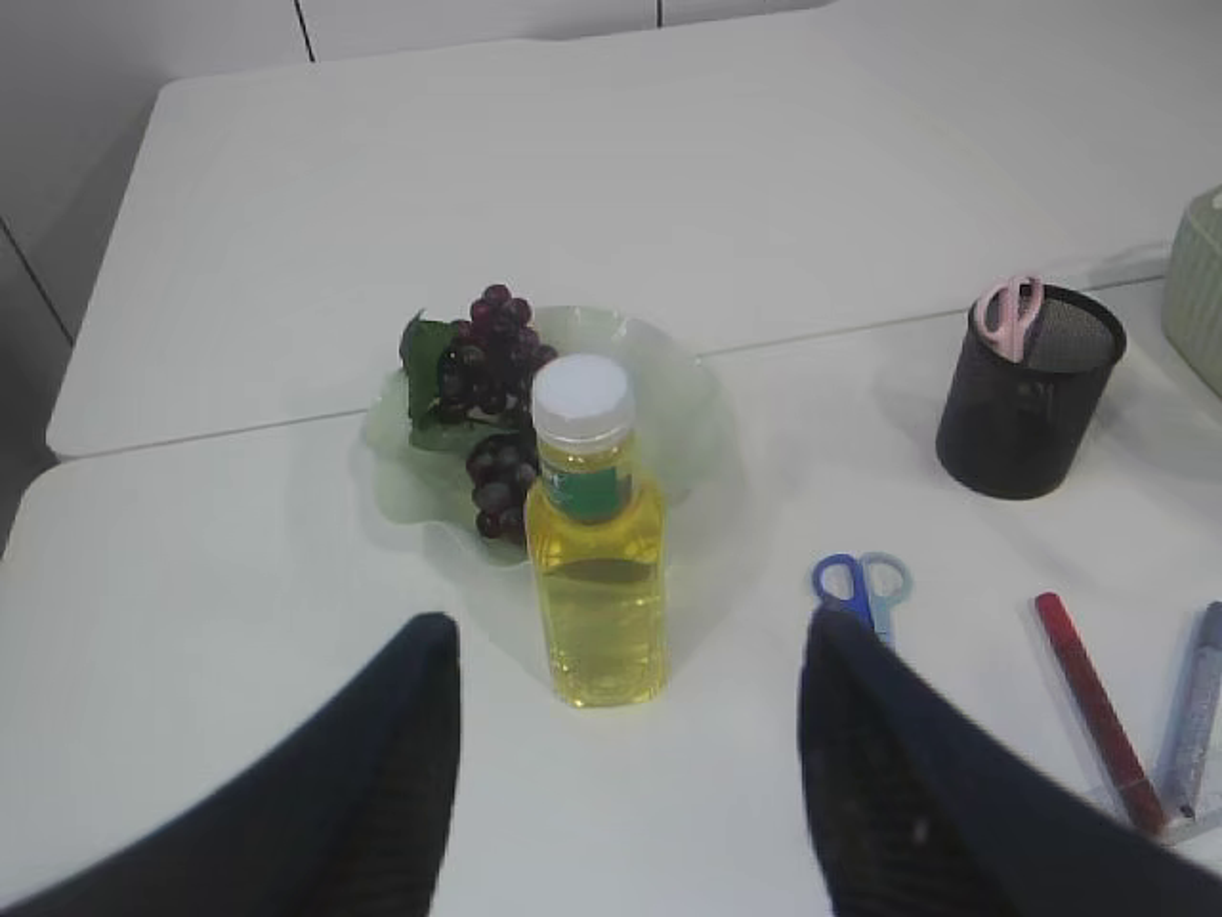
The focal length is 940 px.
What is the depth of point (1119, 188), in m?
0.80
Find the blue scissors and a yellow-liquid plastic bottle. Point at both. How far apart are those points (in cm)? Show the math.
Blue scissors: pixel (867, 602), depth: about 52.0 cm
Yellow-liquid plastic bottle: pixel (596, 514), depth: about 38.9 cm
Offset across the image: about 15.9 cm
Depth offset = 52.0 - 38.9 = 13.1 cm
Straight-line distance = sqrt(offset across the image^2 + depth offset^2) = sqrt(15.9^2 + 13.1^2) = 20.6 cm
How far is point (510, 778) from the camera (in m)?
0.46
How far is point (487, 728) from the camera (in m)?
0.48
